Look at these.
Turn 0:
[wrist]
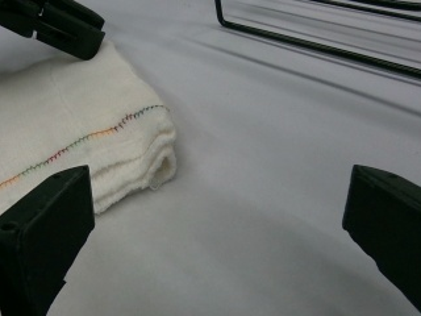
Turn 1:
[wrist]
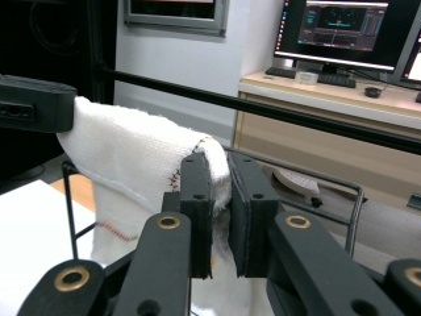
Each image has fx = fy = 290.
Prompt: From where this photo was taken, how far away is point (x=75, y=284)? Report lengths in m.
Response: 0.051m

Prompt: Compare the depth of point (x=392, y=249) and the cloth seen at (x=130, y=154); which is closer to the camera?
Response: the cloth seen at (x=130, y=154)

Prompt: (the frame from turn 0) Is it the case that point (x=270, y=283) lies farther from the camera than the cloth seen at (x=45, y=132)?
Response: no

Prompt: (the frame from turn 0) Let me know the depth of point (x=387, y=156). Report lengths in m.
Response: 0.144m

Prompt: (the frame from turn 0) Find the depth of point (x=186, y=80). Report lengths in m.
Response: 0.194m

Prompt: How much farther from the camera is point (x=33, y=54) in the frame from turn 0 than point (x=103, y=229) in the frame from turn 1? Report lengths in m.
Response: 0.057m

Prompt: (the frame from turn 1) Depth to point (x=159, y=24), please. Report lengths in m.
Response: 1.479m

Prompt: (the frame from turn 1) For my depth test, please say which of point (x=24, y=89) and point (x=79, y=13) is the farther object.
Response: point (x=79, y=13)

